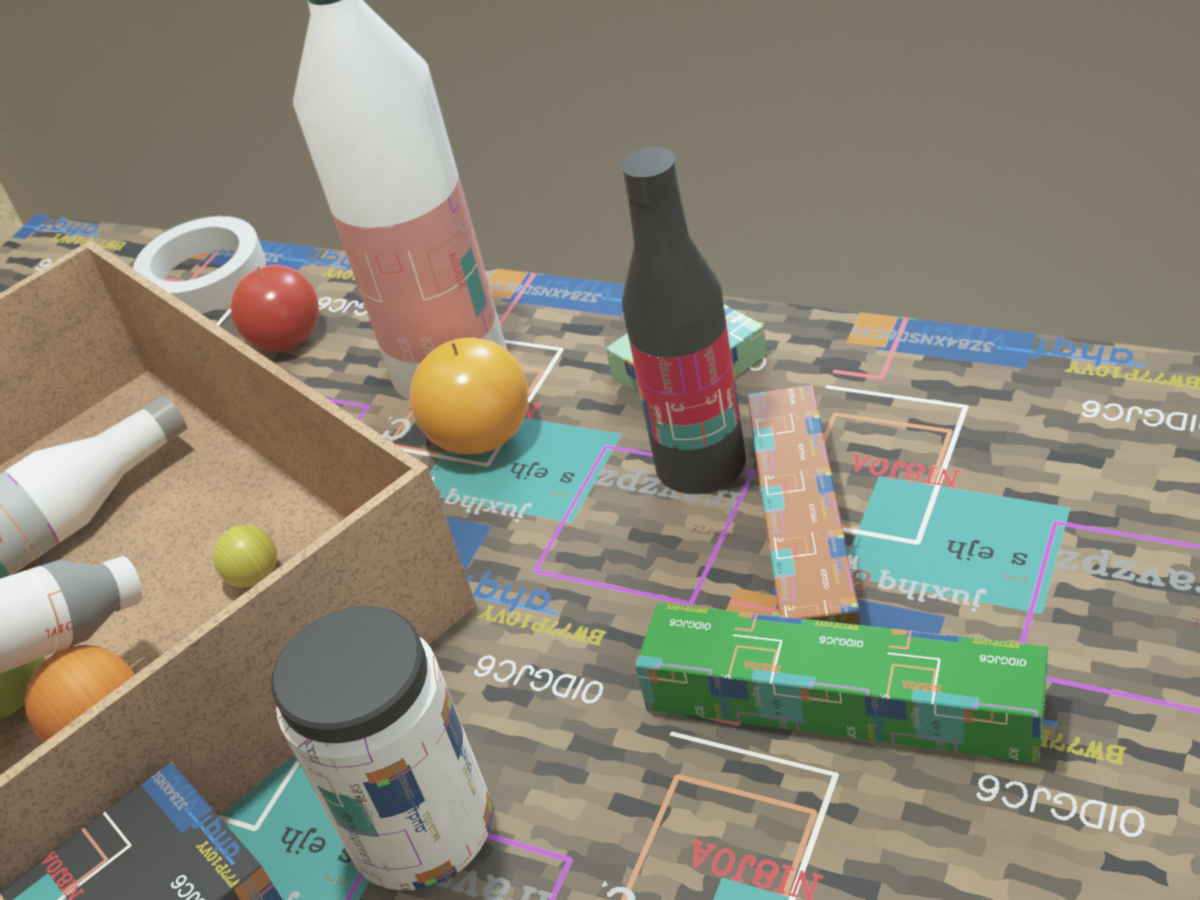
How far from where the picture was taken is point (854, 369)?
1003 mm

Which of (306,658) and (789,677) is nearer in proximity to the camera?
(306,658)

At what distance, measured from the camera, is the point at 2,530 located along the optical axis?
957 millimetres

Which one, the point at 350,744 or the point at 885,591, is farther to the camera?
the point at 885,591

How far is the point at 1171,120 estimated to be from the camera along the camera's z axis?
269.8 cm

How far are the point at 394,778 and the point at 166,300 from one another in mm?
437

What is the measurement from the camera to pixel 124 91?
11.588 feet

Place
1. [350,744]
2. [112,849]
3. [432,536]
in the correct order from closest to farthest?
1. [350,744]
2. [112,849]
3. [432,536]

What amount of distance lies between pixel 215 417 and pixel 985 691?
1.962ft

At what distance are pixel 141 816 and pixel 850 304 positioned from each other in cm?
189.3

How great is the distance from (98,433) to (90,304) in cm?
9.5

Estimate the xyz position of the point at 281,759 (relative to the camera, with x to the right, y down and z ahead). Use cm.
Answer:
(-18.2, 17.7, 83.9)

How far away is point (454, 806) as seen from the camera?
737 mm

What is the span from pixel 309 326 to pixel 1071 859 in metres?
0.67

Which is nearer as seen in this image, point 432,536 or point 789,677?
point 789,677

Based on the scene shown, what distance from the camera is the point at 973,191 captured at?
2.64 metres

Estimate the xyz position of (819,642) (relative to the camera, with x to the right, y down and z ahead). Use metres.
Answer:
(0.118, 0.103, 0.787)

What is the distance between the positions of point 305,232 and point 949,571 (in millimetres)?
2276

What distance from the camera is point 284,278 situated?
3.608ft

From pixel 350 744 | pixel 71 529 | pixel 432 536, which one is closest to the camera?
pixel 350 744

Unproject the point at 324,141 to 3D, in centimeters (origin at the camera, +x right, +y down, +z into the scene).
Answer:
(-17.1, -19.2, 91.2)

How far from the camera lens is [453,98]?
3226mm

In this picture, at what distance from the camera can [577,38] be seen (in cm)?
332.9
